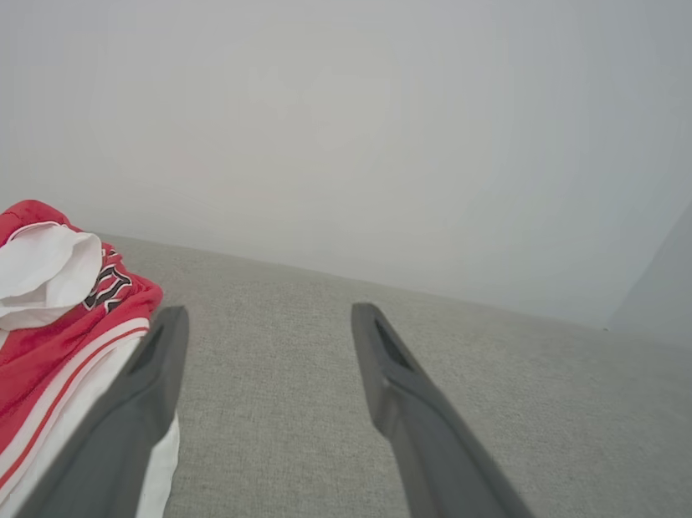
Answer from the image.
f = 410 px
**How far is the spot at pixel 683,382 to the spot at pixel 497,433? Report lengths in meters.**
0.260 meters

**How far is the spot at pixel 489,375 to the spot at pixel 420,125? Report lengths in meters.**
0.354 meters

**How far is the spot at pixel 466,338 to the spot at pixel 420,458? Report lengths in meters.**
0.357 meters

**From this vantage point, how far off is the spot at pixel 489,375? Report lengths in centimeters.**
36.4 centimeters

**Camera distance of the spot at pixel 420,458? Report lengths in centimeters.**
6.8 centimeters

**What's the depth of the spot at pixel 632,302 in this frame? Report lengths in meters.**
0.886 meters

